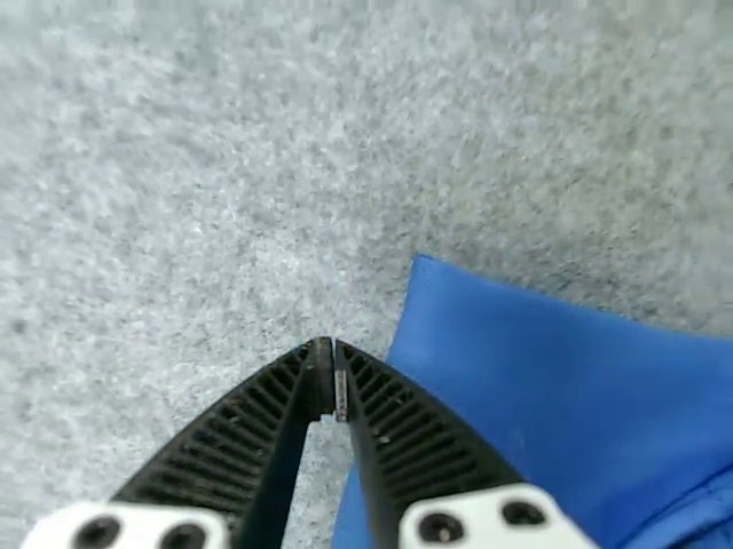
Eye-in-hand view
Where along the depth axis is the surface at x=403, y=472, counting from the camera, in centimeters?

It's roughly 8.6 cm from the lens.

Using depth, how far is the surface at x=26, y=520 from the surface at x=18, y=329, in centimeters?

Around 7.4 cm.

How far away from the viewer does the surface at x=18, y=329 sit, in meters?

0.162 m from the camera.

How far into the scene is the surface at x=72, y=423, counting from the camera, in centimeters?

Looks like 17.2 cm.

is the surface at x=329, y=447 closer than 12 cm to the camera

no

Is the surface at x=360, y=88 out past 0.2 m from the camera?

no

